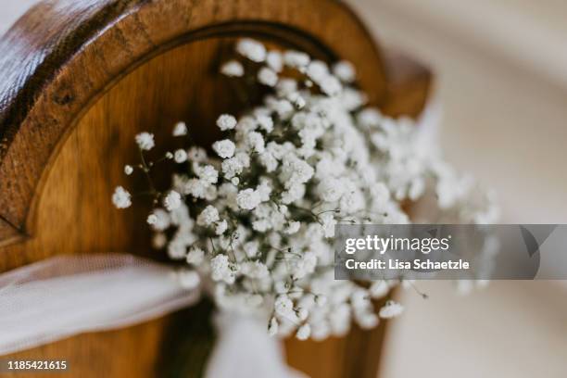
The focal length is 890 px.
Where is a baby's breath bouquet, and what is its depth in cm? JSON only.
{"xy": [296, 195], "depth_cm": 39.6}
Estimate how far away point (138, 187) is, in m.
0.413
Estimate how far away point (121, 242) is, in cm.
42.4
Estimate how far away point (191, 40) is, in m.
0.395
